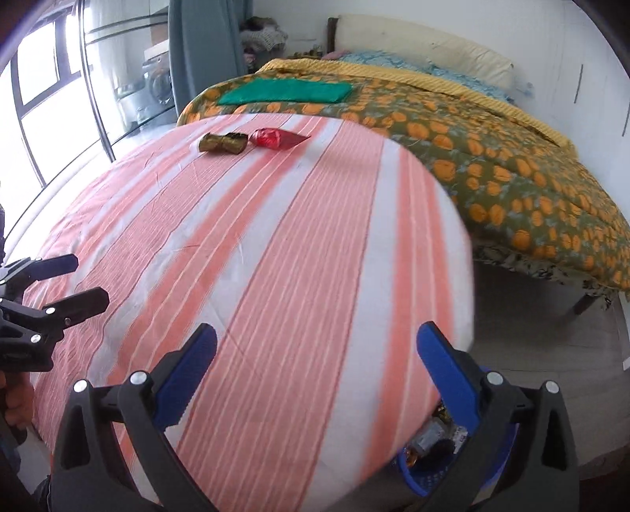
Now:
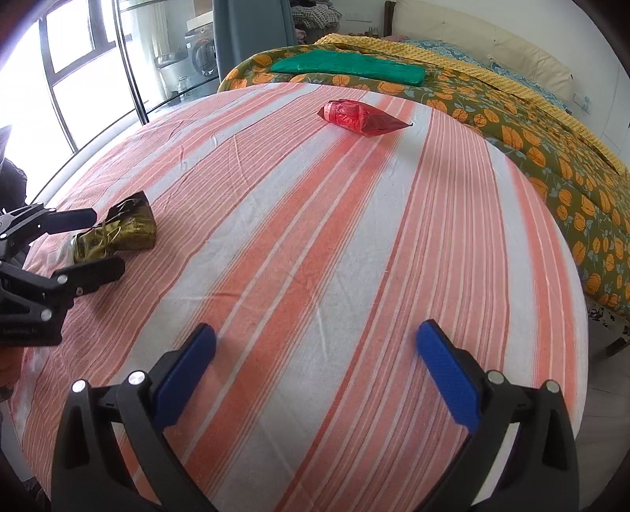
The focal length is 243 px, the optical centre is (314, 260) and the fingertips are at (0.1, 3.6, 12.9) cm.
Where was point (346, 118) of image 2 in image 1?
[269, 140]
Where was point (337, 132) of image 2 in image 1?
[262, 151]
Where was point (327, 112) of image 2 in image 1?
[255, 138]
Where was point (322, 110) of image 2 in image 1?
[251, 137]
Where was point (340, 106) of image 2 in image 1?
[263, 133]
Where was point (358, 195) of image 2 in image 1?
[270, 188]
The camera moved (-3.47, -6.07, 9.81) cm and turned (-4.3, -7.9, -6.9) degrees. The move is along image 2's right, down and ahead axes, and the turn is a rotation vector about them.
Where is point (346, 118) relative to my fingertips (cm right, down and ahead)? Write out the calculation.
Match in image 1: (269, 140)
Lens distortion: too large to triangulate
Depth ≈ 21.1 cm
Right of the camera ≈ 3.2 cm
Down from the camera ≈ -14.2 cm
Offset = (right, down, depth) − fingertips = (3.2, -14.2, 21.1) − (0.1, 3.6, 12.9) = (3.1, -17.8, 8.2) cm
Would the fingertips close on that exact spot? no
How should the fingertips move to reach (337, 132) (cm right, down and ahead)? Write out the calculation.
Match in image 1: (262, 151)
Lens distortion: too large to triangulate
Depth ≈ 22.9 cm
Right of the camera ≈ 2.4 cm
Down from the camera ≈ -13.5 cm
Offset = (right, down, depth) − fingertips = (2.4, -13.5, 22.9) − (0.1, 3.6, 12.9) = (2.3, -17.1, 10.0) cm
Would the fingertips close on that exact spot? no
